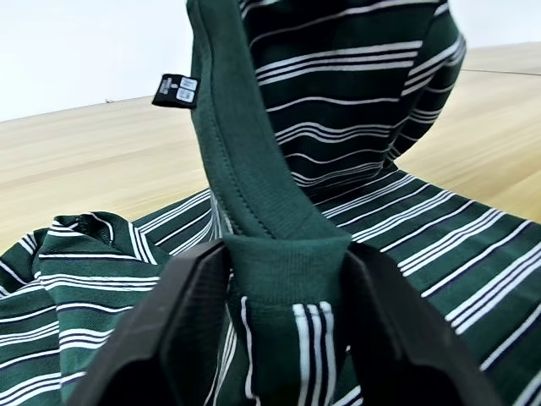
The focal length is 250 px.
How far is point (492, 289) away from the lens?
150 mm

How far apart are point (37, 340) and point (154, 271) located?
0.07 m

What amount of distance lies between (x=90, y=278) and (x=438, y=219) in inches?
9.63

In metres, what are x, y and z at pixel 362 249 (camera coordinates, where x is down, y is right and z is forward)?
(0.009, 0.028, 0.081)

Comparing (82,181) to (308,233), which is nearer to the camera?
(308,233)

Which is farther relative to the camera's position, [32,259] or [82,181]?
[82,181]

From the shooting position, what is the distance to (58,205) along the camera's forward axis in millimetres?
252

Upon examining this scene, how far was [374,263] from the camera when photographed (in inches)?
2.88

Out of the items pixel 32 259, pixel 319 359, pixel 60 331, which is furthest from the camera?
pixel 32 259

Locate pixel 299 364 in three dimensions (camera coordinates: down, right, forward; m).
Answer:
(0.042, 0.007, 0.074)

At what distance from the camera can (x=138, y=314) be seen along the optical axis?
2.37 inches

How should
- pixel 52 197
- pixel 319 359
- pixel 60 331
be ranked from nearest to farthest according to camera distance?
pixel 319 359 → pixel 60 331 → pixel 52 197

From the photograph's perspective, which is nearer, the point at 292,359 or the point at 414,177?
the point at 292,359

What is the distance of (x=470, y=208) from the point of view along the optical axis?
0.20 m

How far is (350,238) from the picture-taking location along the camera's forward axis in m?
0.08

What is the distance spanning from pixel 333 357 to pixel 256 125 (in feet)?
0.27

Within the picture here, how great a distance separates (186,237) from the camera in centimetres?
20.2

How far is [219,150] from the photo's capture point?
9.2 centimetres

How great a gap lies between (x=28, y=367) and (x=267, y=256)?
14.6 centimetres

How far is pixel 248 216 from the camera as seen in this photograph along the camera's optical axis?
8.8 centimetres

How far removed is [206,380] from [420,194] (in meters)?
0.22

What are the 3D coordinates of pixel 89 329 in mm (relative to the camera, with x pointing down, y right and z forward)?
(56, -95, 131)

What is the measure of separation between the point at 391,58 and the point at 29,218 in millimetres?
313
